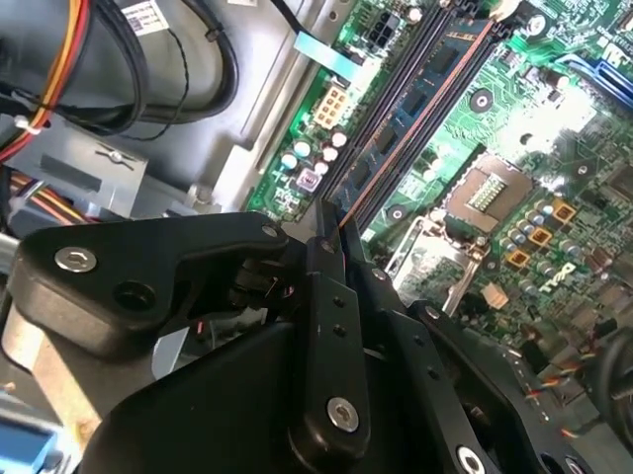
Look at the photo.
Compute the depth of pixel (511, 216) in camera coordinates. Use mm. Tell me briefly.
In this image, the depth of pixel (511, 216) is roughly 234 mm.

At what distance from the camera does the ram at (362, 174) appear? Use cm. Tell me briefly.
The ram at (362, 174) sits 16.4 cm from the camera.

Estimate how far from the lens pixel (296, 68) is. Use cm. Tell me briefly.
The z-distance from the camera to pixel (296, 68) is 20.3 cm.

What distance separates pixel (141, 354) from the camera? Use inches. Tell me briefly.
The camera sees pixel (141, 354) at a depth of 2.7 in.

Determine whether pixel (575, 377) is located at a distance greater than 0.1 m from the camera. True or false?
true

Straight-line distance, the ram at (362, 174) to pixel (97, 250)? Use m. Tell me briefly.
The Euclidean distance from the ram at (362, 174) to pixel (97, 250) measures 0.114 m.

